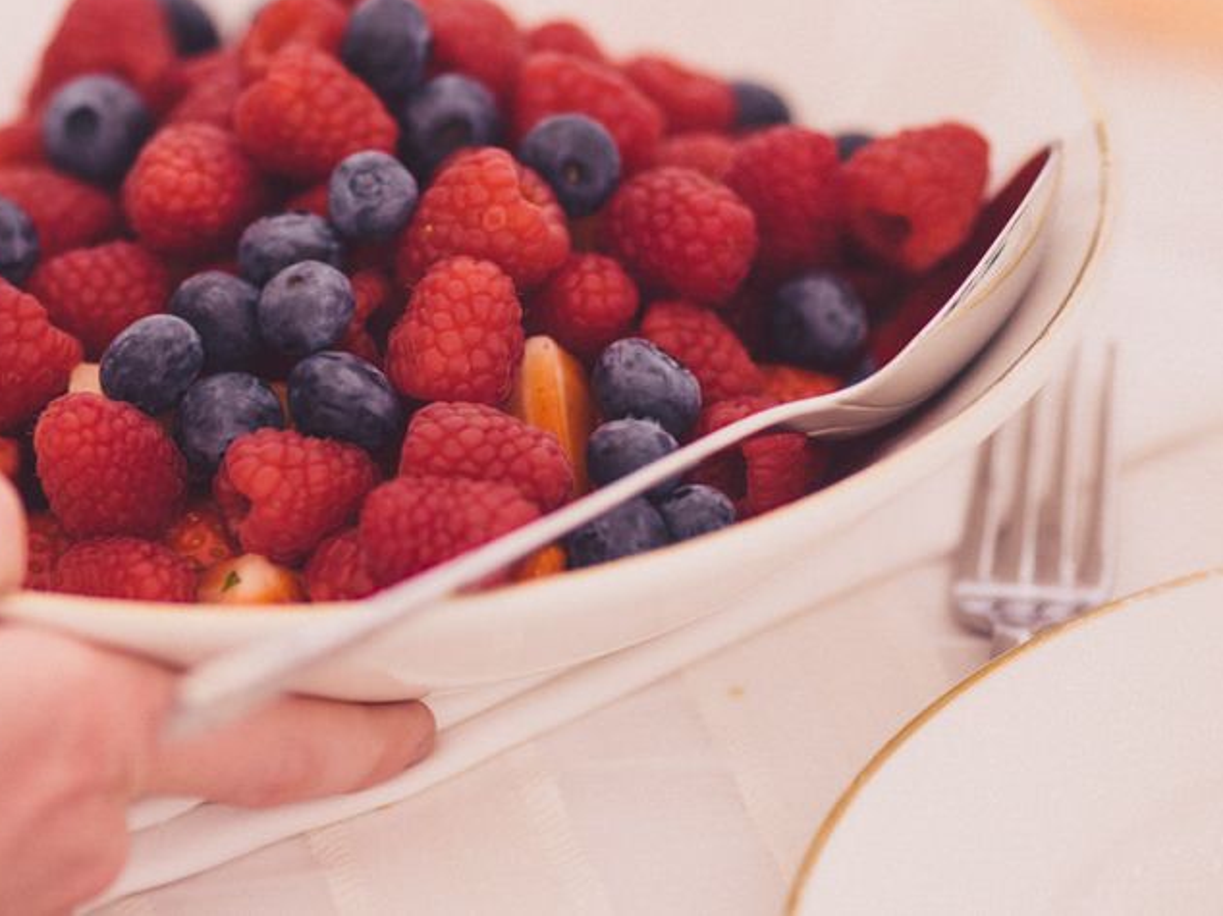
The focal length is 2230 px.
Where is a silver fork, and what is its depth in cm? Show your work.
Position in the image: (1040, 513)
Endpoints: (998, 652), (1110, 344)
Apparent span = √((1110 − 998)² + (652 − 344)²) = 328 px
True span ≈ 5.8 cm
Depth = focal length × true span / apparent span = 2230 × 5.8 / 328 = 39.4 cm
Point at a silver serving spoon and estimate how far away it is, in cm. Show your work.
Position in the image: (809, 413)
Endpoints: (168, 729), (1040, 259)
Apparent span = √((1040 − 168)² + (729 − 259)²) = 991 px
True span ≈ 16.2 cm
Depth = focal length × true span / apparent span = 2230 × 16.2 / 991 = 36.5 cm
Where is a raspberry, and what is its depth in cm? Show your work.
Position in the image: (434, 521)
Endpoints: (359, 542), (531, 502)
Apparent span = √((531 − 359)² + (542 − 502)²) = 177 px
True span ≈ 2.6 cm
Depth = focal length × true span / apparent span = 2230 × 2.6 / 177 = 32.8 cm
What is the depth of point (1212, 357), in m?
0.425
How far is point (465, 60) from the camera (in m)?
0.434
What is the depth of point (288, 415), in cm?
37.9
